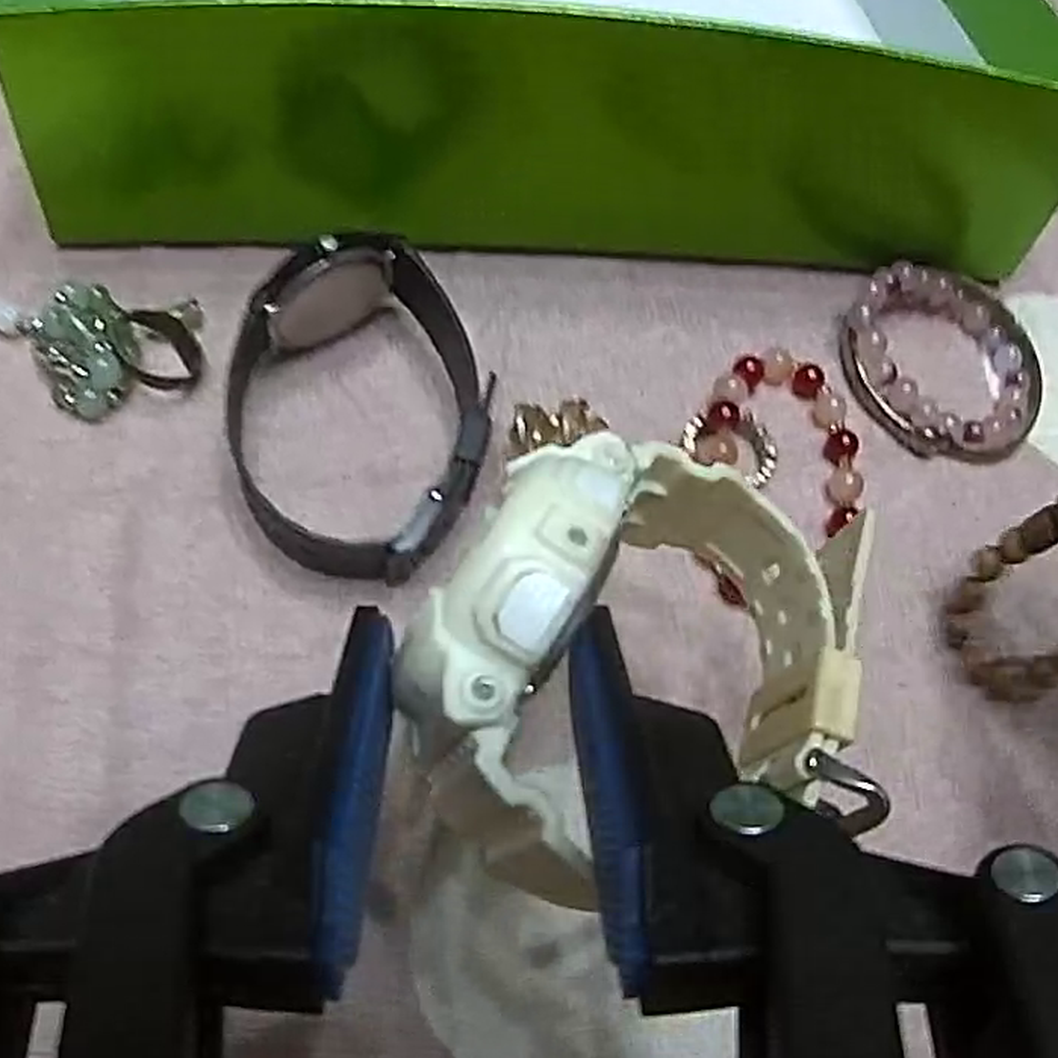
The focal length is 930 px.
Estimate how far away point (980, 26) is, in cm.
25.1
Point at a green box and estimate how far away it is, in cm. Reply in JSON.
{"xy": [270, 18], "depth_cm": 17.3}
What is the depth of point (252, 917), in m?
0.066
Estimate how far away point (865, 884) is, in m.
0.065
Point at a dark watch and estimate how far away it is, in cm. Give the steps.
Position in the image: (329, 285)
Endpoints: (341, 576), (376, 235)
Size in the image = √((376 - 341)² + (576 - 235)²) = 343 px
Real size ≈ 7.3 cm
Distance from the camera = focal length · real size / size in the image = 930 · 7.3 / 343 = 19.8 cm
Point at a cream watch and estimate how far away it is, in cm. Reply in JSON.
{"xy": [497, 627], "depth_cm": 10.2}
